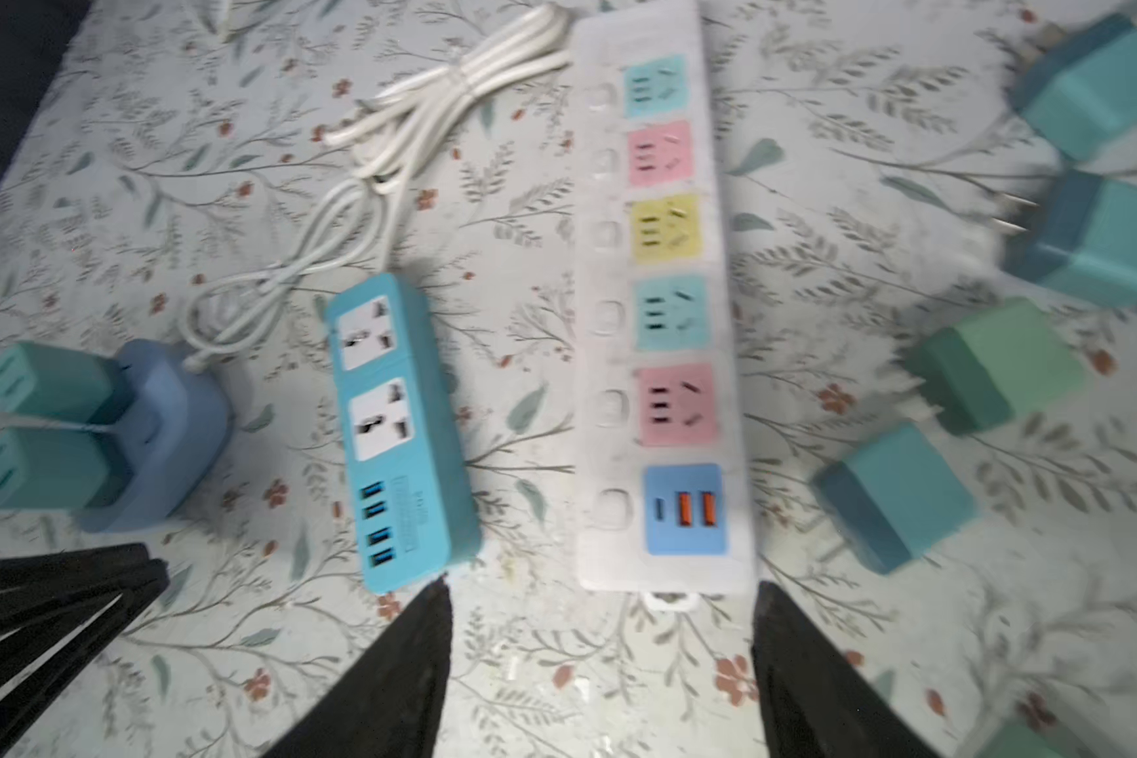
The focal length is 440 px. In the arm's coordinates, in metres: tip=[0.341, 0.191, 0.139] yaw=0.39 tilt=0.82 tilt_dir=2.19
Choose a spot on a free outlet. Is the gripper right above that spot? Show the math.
Free outlet: pixel (677, 390)
Going straight down, the gripper lands at: (656, 558)
Gap right in the image ~ 0.012 m
Gap up in the image ~ 0.066 m
Image right, in the arm's axes = (cos(yaw), sin(yaw)) = (cos(0.39), sin(0.39)) = (0.925, 0.380)
Image up, in the arm's axes = (-sin(yaw), cos(yaw)) = (-0.380, 0.925)
Move = gap right * image right + gap up * image up = 0.012 * (0.925, 0.380) + 0.066 * (-0.380, 0.925) = (-0.014, 0.066) m
Goal = tip + move = (0.341, 0.191) + (-0.014, 0.066) = (0.327, 0.257) m
Length of the move = sqrt((-0.014)**2 + 0.066**2) = 0.067 m
Lined up (within 0.02 m)? 0.067 >= 0.02, so no
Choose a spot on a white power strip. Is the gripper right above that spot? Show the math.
White power strip: pixel (663, 483)
Going straight down, the gripper lands at: (656, 558)
Gap right in the image ~ 0.005 m
Gap up in the image ~ 0.028 m
Image right, in the arm's axes = (cos(yaw), sin(yaw)) = (cos(0.39), sin(0.39)) = (0.925, 0.380)
Image up, in the arm's axes = (-sin(yaw), cos(yaw)) = (-0.380, 0.925)
Move = gap right * image right + gap up * image up = 0.005 * (0.925, 0.380) + 0.028 * (-0.380, 0.925) = (-0.006, 0.028) m
Goal = tip + move = (0.341, 0.191) + (-0.006, 0.028) = (0.335, 0.219) m
Length of the move = sqrt((-0.006)**2 + 0.028**2) = 0.029 m
Lined up (within 0.02 m)? 0.029 >= 0.02, so no
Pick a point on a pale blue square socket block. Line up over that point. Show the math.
Pale blue square socket block: pixel (655, 81)
Going straight down, the gripper lands at: (656, 558)
Gap right in the image ~ 0.012 m
Gap up in the image ~ 0.231 m
Image right, in the arm's axes = (cos(yaw), sin(yaw)) = (cos(0.39), sin(0.39)) = (0.925, 0.380)
Image up, in the arm's axes = (-sin(yaw), cos(yaw)) = (-0.380, 0.925)
Move = gap right * image right + gap up * image up = 0.012 * (0.925, 0.380) + 0.231 * (-0.380, 0.925) = (-0.077, 0.218) m
Goal = tip + move = (0.341, 0.191) + (-0.077, 0.218) = (0.264, 0.409) m
Length of the move = sqrt((-0.077)**2 + 0.218**2) = 0.231 m
Lined up before moving (within 0.02 m)? 0.231 >= 0.02, so no
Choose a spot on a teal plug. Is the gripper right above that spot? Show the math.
Teal plug: pixel (1101, 84)
Going straight down, the gripper lands at: (656, 558)
Gap right in the image ~ 0.205 m
Gap up in the image ~ 0.182 m
Image right, in the arm's axes = (cos(yaw), sin(yaw)) = (cos(0.39), sin(0.39)) = (0.925, 0.380)
Image up, in the arm's axes = (-sin(yaw), cos(yaw)) = (-0.380, 0.925)
Move = gap right * image right + gap up * image up = 0.205 * (0.925, 0.380) + 0.182 * (-0.380, 0.925) = (0.120, 0.246) m
Goal = tip + move = (0.341, 0.191) + (0.120, 0.246) = (0.461, 0.437) m
Length of the move = sqrt(0.120**2 + 0.246**2) = 0.274 m
Lined up (within 0.02 m)? 0.274 >= 0.02, so no
